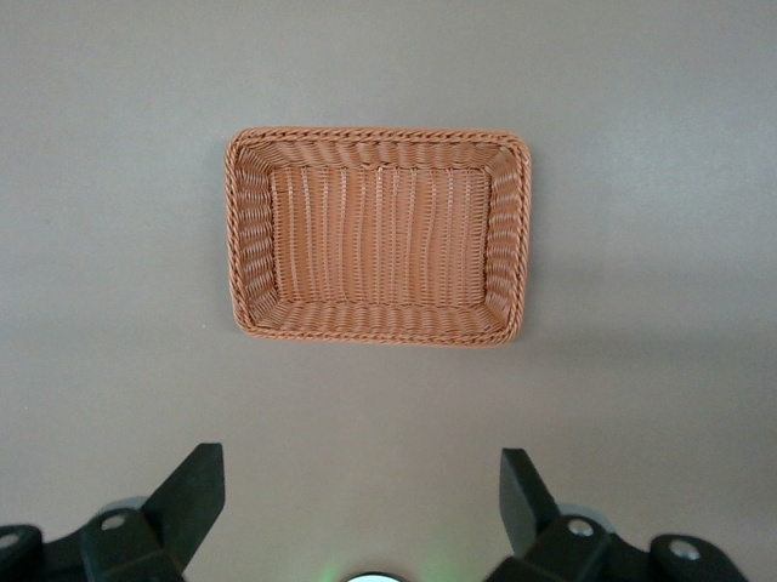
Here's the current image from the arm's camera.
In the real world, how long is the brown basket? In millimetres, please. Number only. 345
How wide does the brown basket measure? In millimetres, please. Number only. 245
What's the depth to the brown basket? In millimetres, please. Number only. 599
